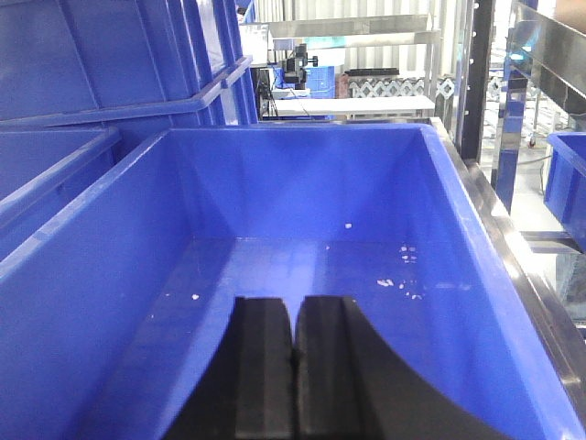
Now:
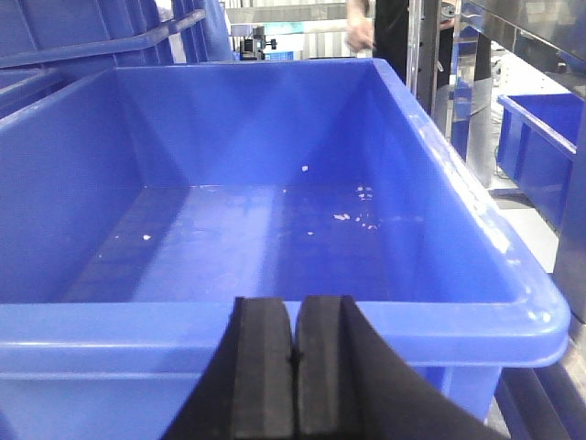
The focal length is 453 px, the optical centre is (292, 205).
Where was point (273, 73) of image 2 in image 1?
[320, 137]
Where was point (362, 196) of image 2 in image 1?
[405, 258]
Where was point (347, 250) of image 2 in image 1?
[390, 324]
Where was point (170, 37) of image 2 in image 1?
[221, 92]
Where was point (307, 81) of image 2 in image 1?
[354, 145]
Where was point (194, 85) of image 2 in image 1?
[244, 146]
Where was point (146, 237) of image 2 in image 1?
[194, 297]
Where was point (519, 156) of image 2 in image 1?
[568, 200]
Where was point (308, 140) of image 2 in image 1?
[352, 200]
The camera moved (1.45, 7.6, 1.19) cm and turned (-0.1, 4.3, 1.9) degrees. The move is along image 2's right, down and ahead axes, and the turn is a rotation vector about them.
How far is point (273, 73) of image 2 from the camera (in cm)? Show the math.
Match in image 1: (320, 137)
Lens distortion: small
With the camera's turn undone = (320, 137) rotated by (0.1, -4.3, -1.9) degrees = (284, 136)
Disparity in y = 136 − 73 = 63 px
Pixels from centre = 136 − 205 = -69 px
Depth = (focal length × move down − pixels from centre × move ahead) ÷ disparity = (453 × 7.6 − (-69) × 1.19) ÷ 63 = (3442.8 − (-82.11)) ÷ 63 = 3524.91 ÷ 63 = 56.0 cm
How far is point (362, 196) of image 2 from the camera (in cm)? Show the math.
Match in image 1: (405, 258)
Lens distortion: small
With the camera's turn undone = (405, 258) rotated by (0.1, -4.3, -1.9) degrees = (371, 253)
Disparity in y = 253 − 196 = 57 px
Pixels from centre = 253 − 205 = 48 px
Depth = (focal length × move down − pixels from centre × move ahead) ÷ disparity = (453 × 7.6 − 48 × 1.19) ÷ 57 = (3442.8 − 57.12) ÷ 57 = 3385.68 ÷ 57 = 59.4 cm
